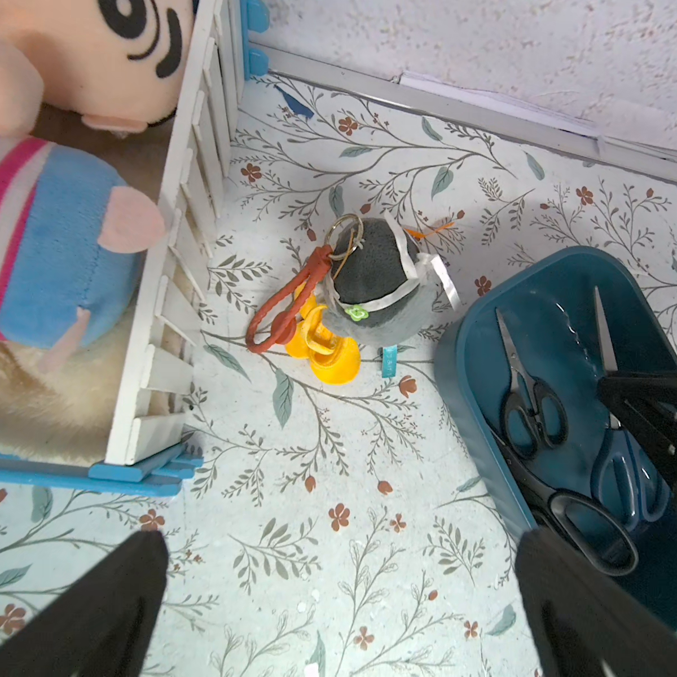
Name the side of the grey plush toy seen at (x=376, y=282) where the dark-blue-handled scissors seen at (x=626, y=476) is, right or left.
A: left
B: right
Answer:
B: right
Printing this photo line by line beginning at the top, would the grey plush toy seen at (x=376, y=282) start printing later than the dark-blue-handled scissors seen at (x=626, y=476)?
A: yes
B: no
Answer:
B: no
Sweeping your eyes across this photo in one direction, from which side, left or right, should you start so that the dark-blue-handled scissors seen at (x=626, y=476) is seen before the grey plush toy seen at (x=376, y=282)?
A: right
B: left
Answer:
A: right
